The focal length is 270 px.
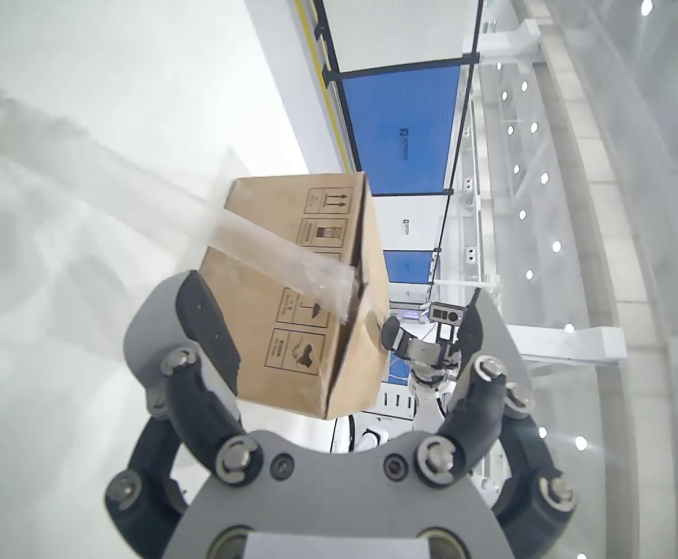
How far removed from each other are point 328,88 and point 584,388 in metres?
7.08

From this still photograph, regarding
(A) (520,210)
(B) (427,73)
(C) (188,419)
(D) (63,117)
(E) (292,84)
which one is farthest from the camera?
(A) (520,210)

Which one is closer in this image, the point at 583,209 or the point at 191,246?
the point at 191,246

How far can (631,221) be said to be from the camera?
15.769 feet

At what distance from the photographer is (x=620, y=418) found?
14.034 feet

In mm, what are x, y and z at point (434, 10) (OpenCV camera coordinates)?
(606, -1726, 1599)

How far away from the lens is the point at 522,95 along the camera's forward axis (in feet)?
22.83

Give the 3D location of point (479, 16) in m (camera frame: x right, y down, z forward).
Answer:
(0.887, -1.682, 1.572)

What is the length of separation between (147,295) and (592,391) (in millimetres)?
7398

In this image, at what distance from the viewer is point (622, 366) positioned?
431.3cm

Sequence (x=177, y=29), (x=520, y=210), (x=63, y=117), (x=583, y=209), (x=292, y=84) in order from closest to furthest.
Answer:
(x=63, y=117)
(x=177, y=29)
(x=292, y=84)
(x=583, y=209)
(x=520, y=210)

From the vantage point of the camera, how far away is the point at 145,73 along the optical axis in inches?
8.17

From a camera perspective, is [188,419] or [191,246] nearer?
[188,419]

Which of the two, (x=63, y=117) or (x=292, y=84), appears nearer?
(x=63, y=117)

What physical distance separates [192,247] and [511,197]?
8856mm

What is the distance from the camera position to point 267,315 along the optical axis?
0.25 metres

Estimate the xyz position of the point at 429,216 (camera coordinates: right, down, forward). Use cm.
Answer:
(119.9, -83.4, 354.1)

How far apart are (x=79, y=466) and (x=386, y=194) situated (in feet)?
11.35

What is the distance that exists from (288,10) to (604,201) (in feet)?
22.57

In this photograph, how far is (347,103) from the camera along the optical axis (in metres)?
2.34

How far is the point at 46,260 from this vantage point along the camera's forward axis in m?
0.16

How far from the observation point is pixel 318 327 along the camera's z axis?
229 mm

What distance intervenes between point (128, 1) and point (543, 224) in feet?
27.82
